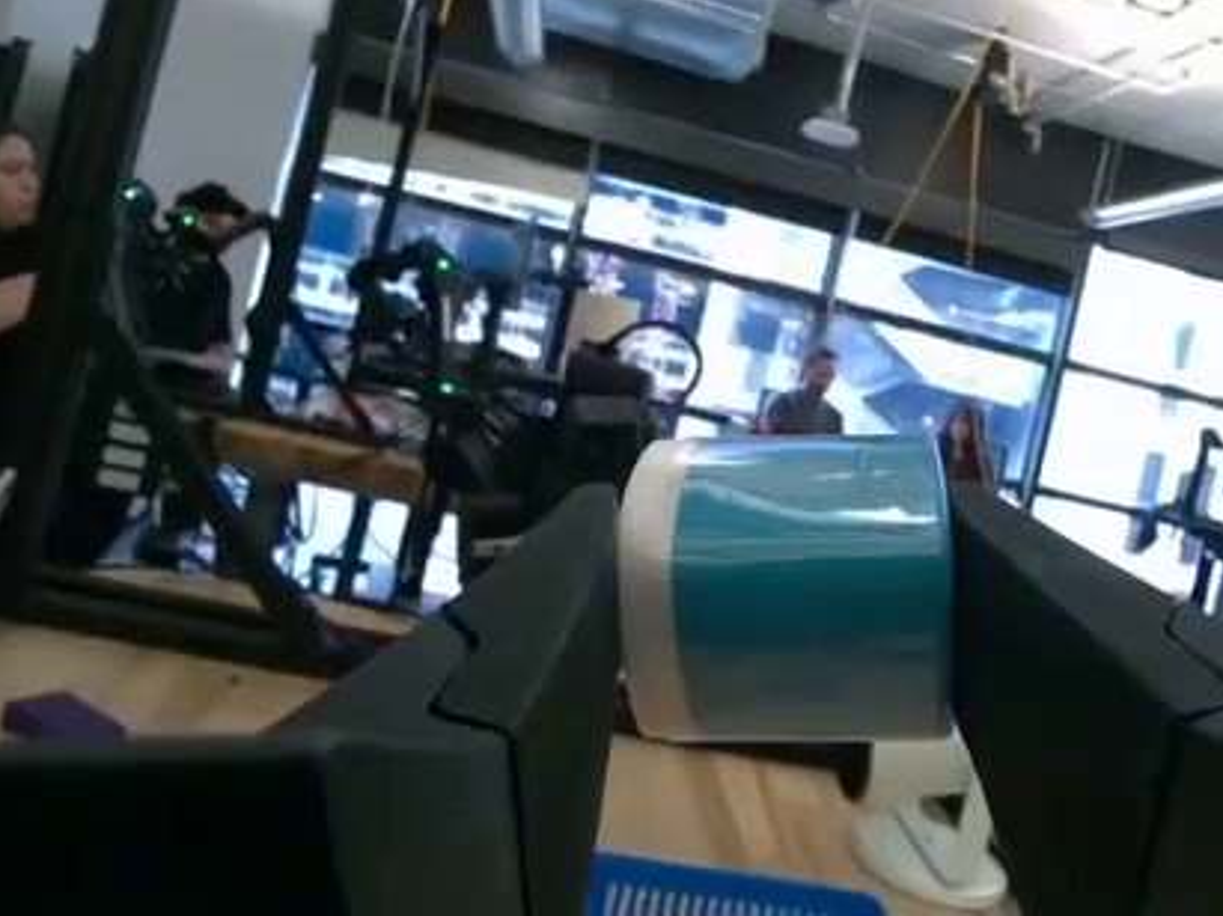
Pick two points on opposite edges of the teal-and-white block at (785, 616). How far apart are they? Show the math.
Real size: about 3.3 cm
Endpoints: (785, 438), (785, 742)
Size in the image = 742 - 438 = 304 px
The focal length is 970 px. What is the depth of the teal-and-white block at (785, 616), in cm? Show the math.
Distance from the camera = focal length * real size / size in the image = 970 * 3.3 / 304 = 10.5 cm
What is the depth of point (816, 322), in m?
4.553
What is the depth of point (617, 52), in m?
4.451
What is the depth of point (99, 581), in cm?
75.2
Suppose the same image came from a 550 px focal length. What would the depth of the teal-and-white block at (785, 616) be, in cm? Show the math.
Distance from the camera = focal length * real size / size in the image = 550 * 3.3 / 304 = 6.0 cm
